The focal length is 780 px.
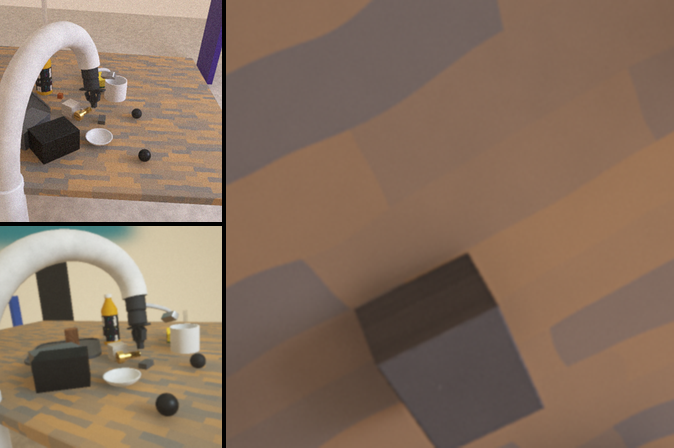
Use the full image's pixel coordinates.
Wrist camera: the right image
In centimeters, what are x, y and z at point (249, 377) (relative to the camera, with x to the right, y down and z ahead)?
(-4.3, 3.4, 16.5)

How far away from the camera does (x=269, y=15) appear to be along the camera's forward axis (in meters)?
0.114

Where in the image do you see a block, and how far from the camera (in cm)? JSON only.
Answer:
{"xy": [450, 355], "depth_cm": 15.7}

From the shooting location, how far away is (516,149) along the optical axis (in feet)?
0.492

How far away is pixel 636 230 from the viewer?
179mm

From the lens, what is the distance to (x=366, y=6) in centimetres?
11.9

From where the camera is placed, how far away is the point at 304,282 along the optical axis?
5.99 inches

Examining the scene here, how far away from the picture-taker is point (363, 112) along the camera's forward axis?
0.431 ft

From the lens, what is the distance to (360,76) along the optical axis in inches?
4.99

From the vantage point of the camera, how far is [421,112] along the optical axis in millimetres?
136
